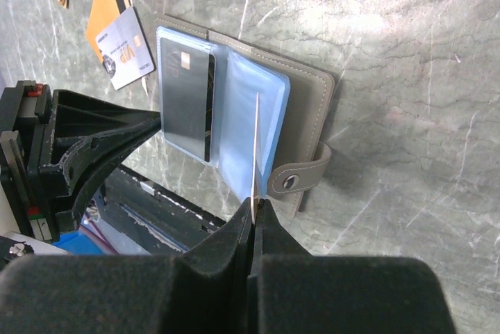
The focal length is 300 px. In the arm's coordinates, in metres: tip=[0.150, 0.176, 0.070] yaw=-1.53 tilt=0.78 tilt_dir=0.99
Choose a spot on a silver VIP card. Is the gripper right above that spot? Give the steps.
Silver VIP card: pixel (128, 62)
Going straight down, the gripper lands at: (291, 181)
Error right in the picture ≈ -0.209 m
Error up in the picture ≈ 0.046 m
Picture right, in the arm's axes = (cos(yaw), sin(yaw)) = (cos(-1.53), sin(-1.53)) = (0.041, -0.999)
Picture up, in the arm's axes = (-sin(yaw), cos(yaw)) = (0.999, 0.041)
Move = error right × picture right + error up × picture up = -0.209 × (0.041, -0.999) + 0.046 × (0.999, 0.041) = (0.037, 0.211) m
Goal = tip + move = (0.150, 0.176) + (0.037, 0.211) = (0.187, 0.387) m
Distance to move = √(0.037² + 0.211²) = 0.214 m
Lined up (within 0.02 m)? 0.214 ≥ 0.02, so no
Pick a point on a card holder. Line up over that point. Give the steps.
Card holder: pixel (301, 154)
Going straight down, the gripper lands at: (291, 181)
Error right in the picture ≈ -0.014 m (measured parallel to the ground, though from here the point appears right of the landing spot)
Error up in the picture ≈ 0.002 m
Picture right, in the arm's axes = (cos(yaw), sin(yaw)) = (cos(-1.53), sin(-1.53)) = (0.041, -0.999)
Picture up, in the arm's axes = (-sin(yaw), cos(yaw)) = (0.999, 0.041)
Move = error right × picture right + error up × picture up = -0.014 × (0.041, -0.999) + 0.002 × (0.999, 0.041) = (0.001, 0.014) m
Goal = tip + move = (0.150, 0.176) + (0.001, 0.014) = (0.151, 0.190) m
Distance to move = √(0.001² + 0.014²) = 0.014 m
Lined up before moving (within 0.02 m)? 0.014 < 0.02, so yes
